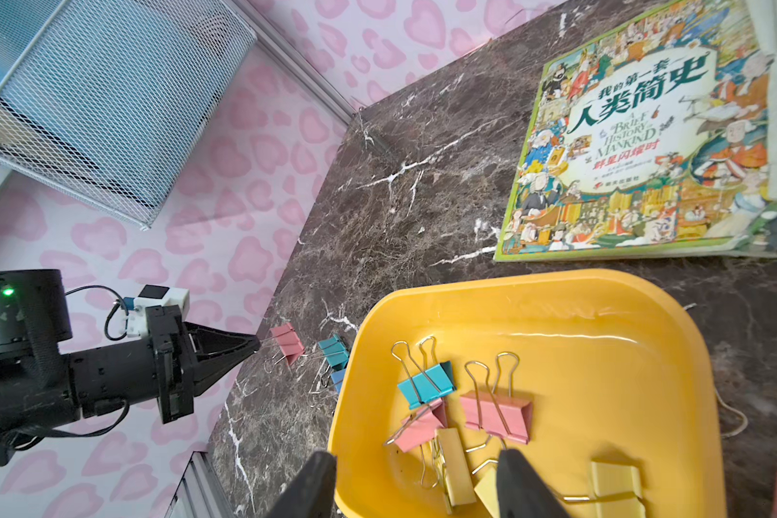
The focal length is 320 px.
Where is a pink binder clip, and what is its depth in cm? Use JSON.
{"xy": [415, 433], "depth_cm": 27.0}
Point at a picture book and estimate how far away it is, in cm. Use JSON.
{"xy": [660, 166], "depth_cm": 23.3}
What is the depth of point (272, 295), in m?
0.70
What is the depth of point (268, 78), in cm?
66.1
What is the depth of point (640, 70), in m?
0.28
